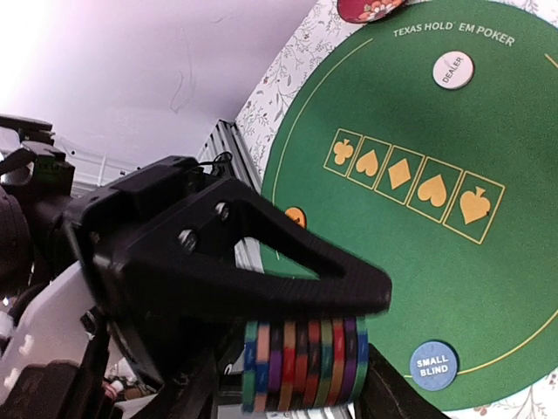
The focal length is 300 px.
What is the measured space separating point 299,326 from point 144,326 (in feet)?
0.183

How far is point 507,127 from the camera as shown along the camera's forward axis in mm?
208

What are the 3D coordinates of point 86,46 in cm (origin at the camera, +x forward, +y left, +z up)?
(44.1, 38.2, 31.7)

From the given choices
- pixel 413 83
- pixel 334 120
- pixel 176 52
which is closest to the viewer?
pixel 413 83

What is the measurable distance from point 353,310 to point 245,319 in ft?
0.102

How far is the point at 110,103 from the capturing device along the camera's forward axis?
55.4 centimetres

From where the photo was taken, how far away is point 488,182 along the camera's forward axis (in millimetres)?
218

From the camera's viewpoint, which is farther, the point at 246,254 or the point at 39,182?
the point at 246,254

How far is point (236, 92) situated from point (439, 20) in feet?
1.544

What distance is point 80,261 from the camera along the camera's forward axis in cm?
9.0

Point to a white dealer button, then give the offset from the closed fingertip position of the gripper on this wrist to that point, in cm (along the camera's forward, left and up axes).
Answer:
(453,70), offset (15.9, -18.0, 19.6)

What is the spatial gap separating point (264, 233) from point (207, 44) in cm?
55.9

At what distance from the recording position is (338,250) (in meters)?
0.098

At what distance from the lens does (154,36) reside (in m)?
0.482

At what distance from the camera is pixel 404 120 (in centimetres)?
29.9

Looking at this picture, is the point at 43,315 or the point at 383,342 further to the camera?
the point at 383,342

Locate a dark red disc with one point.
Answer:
[370, 7]

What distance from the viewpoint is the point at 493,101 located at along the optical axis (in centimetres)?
22.1

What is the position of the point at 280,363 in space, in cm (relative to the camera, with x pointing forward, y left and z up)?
(7.5, 0.0, -4.3)
